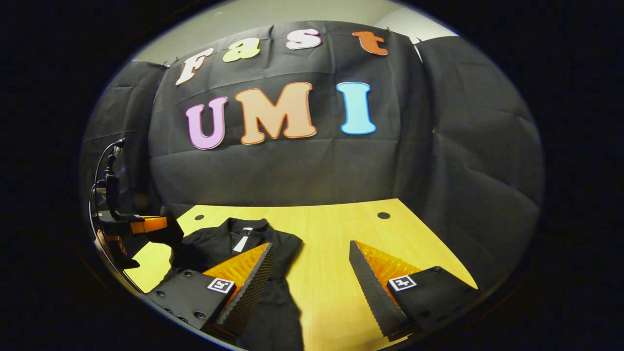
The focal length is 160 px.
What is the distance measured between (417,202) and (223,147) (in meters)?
1.16

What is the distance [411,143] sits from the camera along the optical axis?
0.69 metres

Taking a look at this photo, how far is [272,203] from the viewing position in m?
0.82

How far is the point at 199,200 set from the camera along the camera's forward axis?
0.82 metres

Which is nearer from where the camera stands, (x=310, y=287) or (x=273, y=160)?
(x=310, y=287)

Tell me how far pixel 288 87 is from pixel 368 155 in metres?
0.54

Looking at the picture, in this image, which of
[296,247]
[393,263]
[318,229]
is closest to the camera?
[393,263]

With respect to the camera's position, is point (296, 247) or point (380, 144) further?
point (380, 144)

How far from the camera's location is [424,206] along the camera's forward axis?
84.0cm

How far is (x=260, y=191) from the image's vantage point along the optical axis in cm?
79.5

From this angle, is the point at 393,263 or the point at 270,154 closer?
the point at 393,263

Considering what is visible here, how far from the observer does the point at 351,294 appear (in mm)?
292

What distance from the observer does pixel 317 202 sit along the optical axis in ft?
2.65

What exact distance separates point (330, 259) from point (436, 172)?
851 mm

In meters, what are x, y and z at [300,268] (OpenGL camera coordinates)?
(-0.022, -0.242, -0.393)

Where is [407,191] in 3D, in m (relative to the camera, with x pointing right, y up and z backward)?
(0.561, -0.002, -0.790)

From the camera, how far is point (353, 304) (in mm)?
260

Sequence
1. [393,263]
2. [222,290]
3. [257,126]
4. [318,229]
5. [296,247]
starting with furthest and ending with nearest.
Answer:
[257,126]
[318,229]
[296,247]
[393,263]
[222,290]

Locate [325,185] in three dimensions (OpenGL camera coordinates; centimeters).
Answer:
(8.3, 3.1, -77.5)

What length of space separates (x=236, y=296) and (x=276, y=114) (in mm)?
755

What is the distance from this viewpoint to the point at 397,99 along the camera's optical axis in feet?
1.97

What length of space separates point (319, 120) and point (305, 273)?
678 mm

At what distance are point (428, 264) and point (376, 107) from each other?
0.77m
